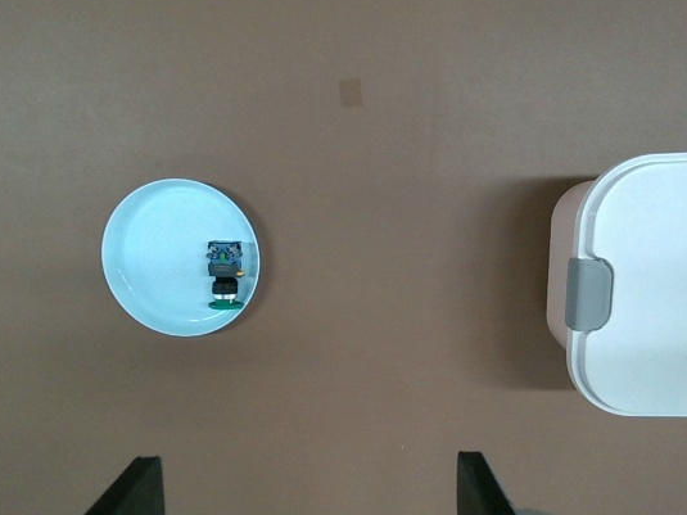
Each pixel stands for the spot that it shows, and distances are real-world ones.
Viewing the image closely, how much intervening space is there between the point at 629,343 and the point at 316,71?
0.42 metres

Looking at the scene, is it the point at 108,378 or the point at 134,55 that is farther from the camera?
the point at 108,378

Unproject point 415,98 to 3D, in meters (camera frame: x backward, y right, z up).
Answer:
(-0.560, 0.080, 0.177)

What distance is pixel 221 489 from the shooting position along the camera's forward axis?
64.0 cm

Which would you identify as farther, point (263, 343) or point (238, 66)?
point (263, 343)

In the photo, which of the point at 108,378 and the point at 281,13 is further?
the point at 108,378

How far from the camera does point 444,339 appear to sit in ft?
1.97

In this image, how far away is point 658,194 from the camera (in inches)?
16.37

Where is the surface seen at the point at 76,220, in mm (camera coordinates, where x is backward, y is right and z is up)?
(-593, -319, 44)

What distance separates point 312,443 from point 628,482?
40.7 centimetres

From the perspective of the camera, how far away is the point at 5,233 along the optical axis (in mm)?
597

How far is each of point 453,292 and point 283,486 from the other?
1.096 feet

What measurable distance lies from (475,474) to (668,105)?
0.58 meters

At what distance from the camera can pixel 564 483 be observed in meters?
0.62

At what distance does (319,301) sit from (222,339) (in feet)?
0.42

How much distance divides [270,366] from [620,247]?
0.41 metres

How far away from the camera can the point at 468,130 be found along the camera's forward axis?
0.56m

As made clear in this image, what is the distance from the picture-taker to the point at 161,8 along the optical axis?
55.4cm

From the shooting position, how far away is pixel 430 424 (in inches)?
24.30

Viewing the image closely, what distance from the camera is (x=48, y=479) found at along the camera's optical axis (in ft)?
2.12

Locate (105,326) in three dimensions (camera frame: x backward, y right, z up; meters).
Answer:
(-0.611, -0.294, -0.086)
